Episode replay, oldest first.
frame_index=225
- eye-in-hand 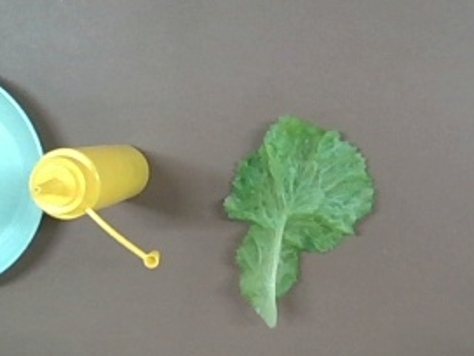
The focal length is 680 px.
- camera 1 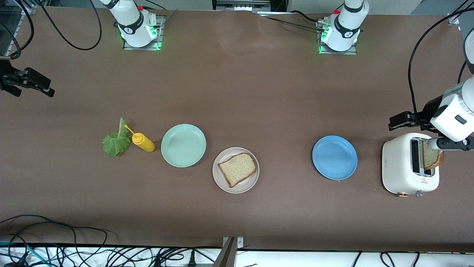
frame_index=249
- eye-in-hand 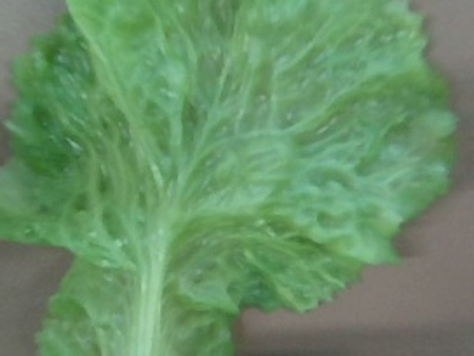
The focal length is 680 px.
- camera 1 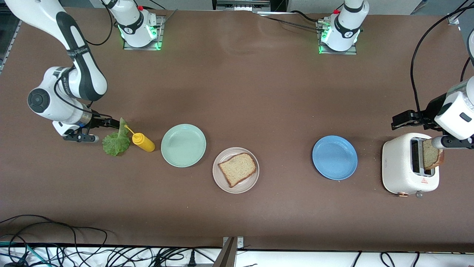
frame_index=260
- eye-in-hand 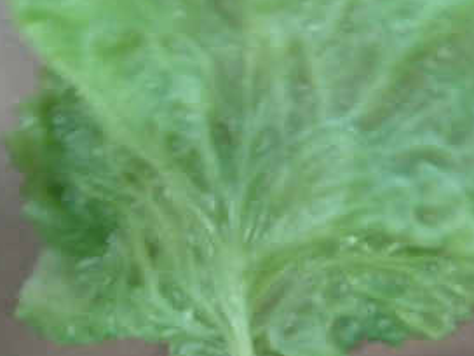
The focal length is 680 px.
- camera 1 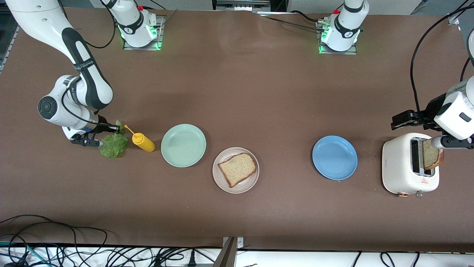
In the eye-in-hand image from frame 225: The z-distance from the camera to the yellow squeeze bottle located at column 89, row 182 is 0.460 m.
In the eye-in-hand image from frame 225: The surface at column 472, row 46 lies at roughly 0.558 m from the camera.
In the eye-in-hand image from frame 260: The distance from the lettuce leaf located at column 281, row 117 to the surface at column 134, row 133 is 0.030 m.
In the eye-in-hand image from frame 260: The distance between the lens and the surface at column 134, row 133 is 0.141 m.
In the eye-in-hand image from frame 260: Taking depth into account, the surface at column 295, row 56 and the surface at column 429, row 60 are 0.028 m apart.
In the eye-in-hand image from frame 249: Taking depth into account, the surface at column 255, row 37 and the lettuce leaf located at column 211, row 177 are 0.037 m apart.
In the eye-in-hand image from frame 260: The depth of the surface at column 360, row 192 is 0.138 m.
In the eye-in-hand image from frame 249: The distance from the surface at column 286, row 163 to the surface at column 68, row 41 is 0.068 m.
